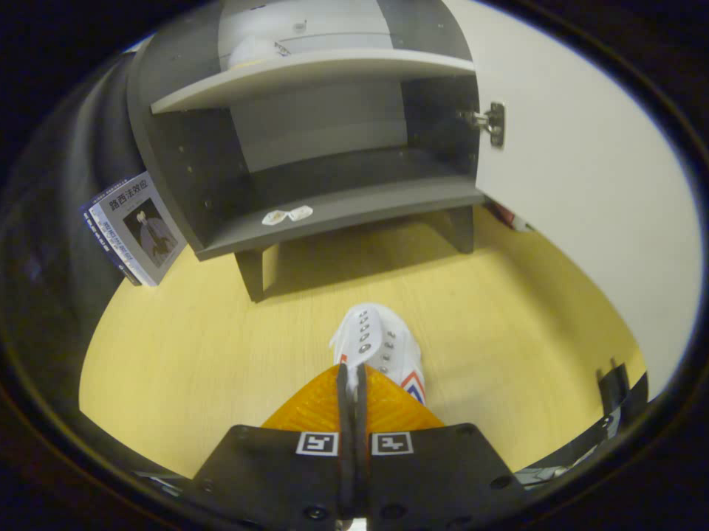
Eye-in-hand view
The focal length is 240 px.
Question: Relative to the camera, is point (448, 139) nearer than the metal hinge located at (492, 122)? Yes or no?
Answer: No.

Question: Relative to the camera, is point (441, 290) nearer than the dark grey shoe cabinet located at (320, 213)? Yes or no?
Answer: No.

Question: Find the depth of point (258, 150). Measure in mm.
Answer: 402 mm.

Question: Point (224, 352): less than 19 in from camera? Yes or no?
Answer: Yes.

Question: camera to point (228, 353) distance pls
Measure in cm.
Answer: 26.5 cm.

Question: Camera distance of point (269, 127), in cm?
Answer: 37.4 cm.

